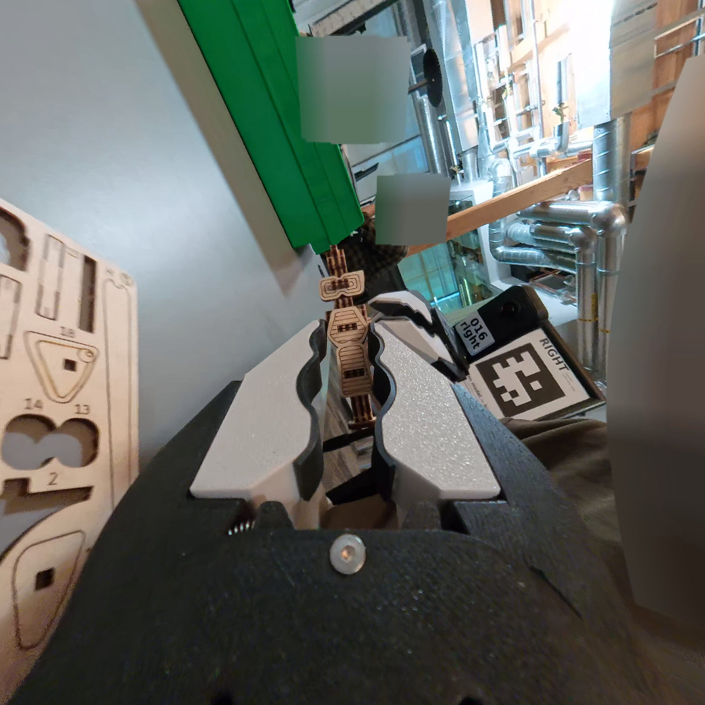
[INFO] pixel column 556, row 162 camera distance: 3.111 meters
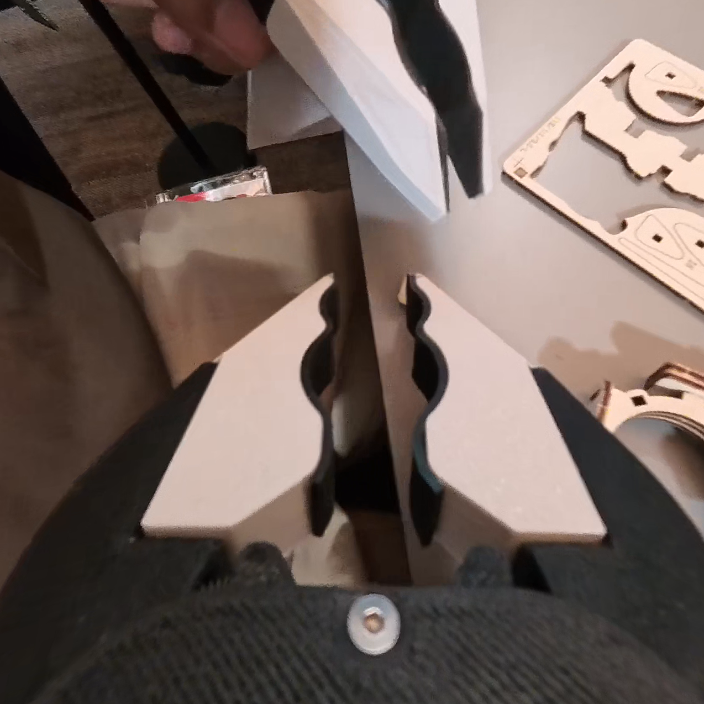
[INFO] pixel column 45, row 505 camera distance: 0.171 meters
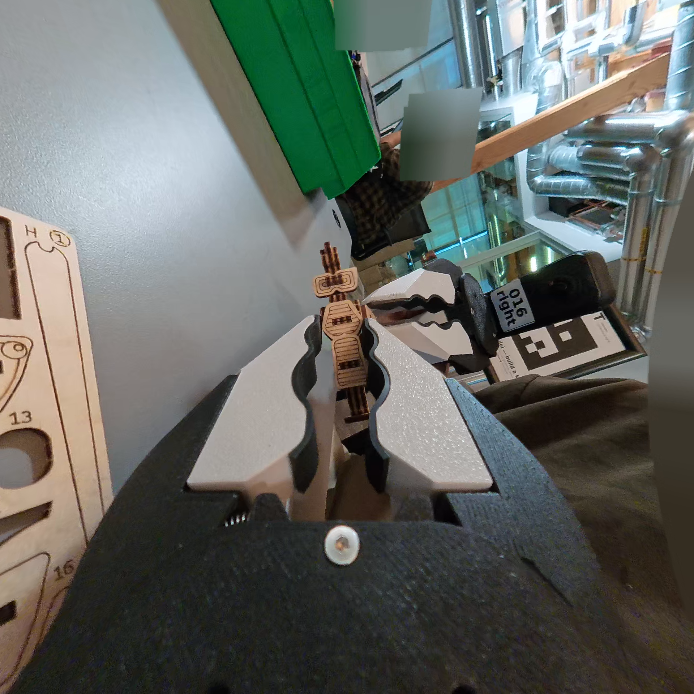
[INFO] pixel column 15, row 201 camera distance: 0.080 meters
